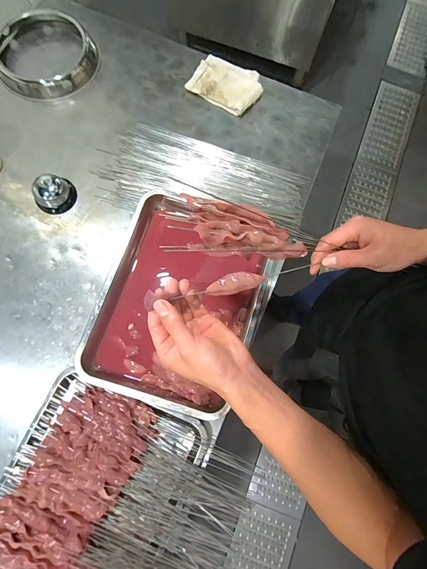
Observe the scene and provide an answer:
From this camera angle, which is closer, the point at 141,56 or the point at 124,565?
the point at 124,565

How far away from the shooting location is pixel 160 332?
32.7 centimetres

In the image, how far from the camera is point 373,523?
27.0 centimetres

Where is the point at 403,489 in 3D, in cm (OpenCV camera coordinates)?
(19.5, 21.0, 29.2)

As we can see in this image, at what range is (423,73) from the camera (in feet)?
5.618

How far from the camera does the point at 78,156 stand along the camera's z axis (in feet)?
2.131

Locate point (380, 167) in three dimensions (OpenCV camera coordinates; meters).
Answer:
(0.913, -0.639, 1.569)

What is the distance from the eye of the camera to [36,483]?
453mm

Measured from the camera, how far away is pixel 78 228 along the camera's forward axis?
620 millimetres

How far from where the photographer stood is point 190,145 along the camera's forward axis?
65.9 centimetres

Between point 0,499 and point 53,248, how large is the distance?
1.389 feet

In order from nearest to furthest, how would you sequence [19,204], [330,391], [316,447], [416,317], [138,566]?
1. [316,447]
2. [416,317]
3. [330,391]
4. [138,566]
5. [19,204]

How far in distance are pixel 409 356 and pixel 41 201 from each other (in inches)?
26.99

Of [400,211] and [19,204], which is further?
[400,211]

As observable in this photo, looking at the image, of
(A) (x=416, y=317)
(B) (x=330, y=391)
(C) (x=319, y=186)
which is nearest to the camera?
(A) (x=416, y=317)

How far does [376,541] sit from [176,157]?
686mm

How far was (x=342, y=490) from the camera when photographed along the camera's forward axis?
285mm

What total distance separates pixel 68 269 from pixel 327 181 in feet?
4.732

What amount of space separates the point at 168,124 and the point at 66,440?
2.171 feet

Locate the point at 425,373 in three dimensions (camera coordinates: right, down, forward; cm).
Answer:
(24.8, 10.4, 33.3)

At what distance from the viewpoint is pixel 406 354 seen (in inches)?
13.77

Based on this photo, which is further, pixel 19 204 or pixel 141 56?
pixel 141 56

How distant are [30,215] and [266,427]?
608 mm
